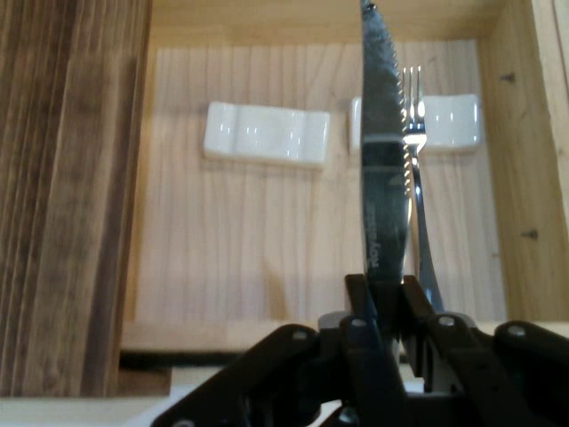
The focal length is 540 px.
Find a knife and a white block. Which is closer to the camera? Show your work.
Knife: pixel (386, 211), depth ~ 16.6 cm
White block: pixel (250, 132), depth ~ 45.1 cm
Compare the depths: 16.6 < 45.1
Closer: knife
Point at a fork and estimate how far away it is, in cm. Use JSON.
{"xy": [413, 113], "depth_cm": 43.7}
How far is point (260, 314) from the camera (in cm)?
42.2
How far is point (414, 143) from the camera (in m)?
0.44
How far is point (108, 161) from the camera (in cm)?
34.7
